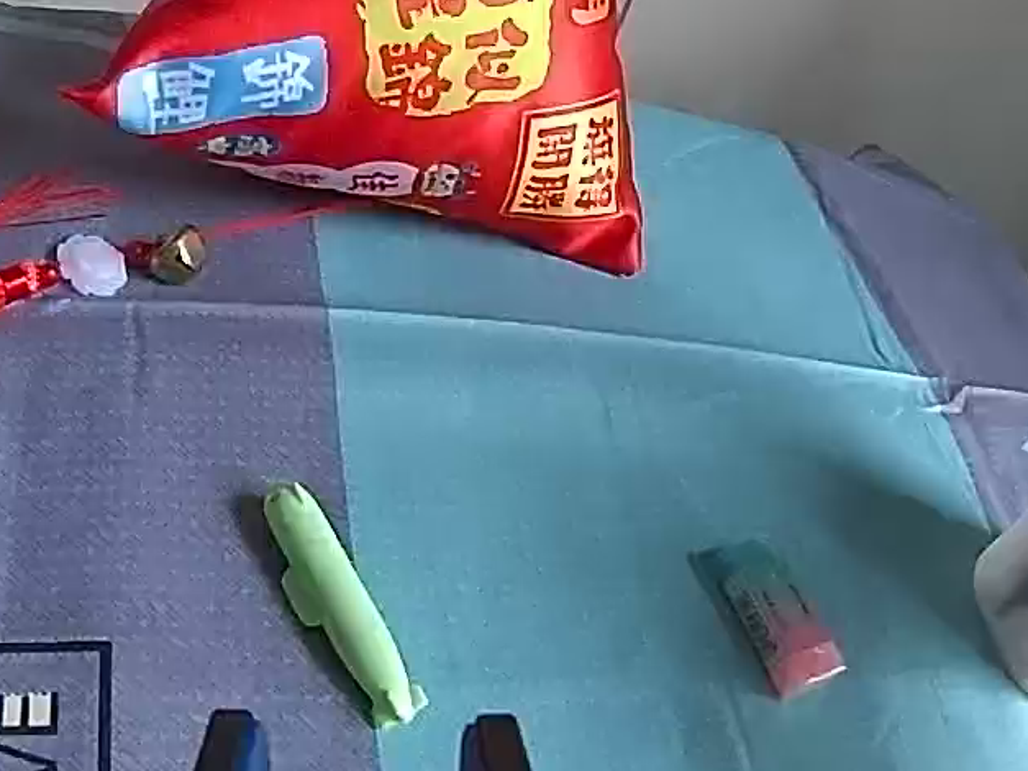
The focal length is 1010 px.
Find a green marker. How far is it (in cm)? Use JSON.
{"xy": [322, 584], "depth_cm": 24.0}
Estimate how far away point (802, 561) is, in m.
0.298
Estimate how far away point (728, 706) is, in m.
0.259
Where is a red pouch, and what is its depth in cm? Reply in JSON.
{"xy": [404, 15], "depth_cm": 25.7}
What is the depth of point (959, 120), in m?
0.699
